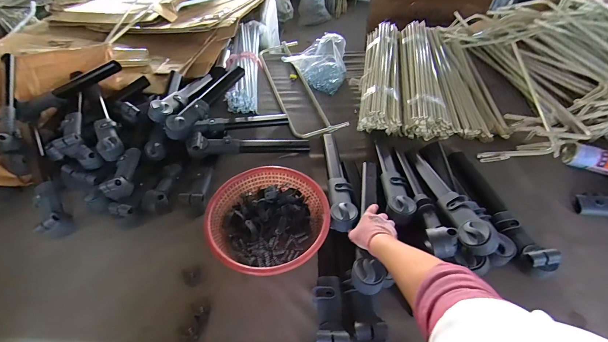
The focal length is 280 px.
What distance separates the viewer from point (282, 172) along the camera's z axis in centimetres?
79.9

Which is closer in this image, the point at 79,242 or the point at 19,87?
the point at 79,242

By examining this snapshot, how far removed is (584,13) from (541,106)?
0.601 m

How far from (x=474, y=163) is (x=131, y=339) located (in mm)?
1202

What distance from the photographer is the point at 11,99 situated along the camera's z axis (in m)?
0.896

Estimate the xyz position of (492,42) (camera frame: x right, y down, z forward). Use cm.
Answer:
(85.7, -58.6, 133.6)

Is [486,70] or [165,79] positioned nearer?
[165,79]

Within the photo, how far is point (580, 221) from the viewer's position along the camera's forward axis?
0.752 meters

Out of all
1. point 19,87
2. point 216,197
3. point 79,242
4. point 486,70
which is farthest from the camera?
point 486,70

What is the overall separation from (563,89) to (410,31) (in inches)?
24.30

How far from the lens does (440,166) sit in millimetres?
826

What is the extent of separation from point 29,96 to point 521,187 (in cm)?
165.9

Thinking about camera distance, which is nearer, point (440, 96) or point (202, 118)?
point (202, 118)

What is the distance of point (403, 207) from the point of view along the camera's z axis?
27.74 inches

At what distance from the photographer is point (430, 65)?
3.766ft

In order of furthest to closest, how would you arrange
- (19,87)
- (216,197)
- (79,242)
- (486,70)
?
(486,70) → (19,87) → (79,242) → (216,197)

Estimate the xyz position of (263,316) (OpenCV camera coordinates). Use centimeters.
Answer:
(-9.8, 34.9, 66.7)

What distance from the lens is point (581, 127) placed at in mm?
921

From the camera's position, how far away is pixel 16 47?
1.239 m

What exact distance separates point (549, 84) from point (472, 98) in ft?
0.997

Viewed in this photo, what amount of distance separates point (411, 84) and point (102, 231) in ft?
3.873

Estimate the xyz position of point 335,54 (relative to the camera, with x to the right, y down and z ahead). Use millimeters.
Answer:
(133, -492, 1212)

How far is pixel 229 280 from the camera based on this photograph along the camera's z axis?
69.6 cm
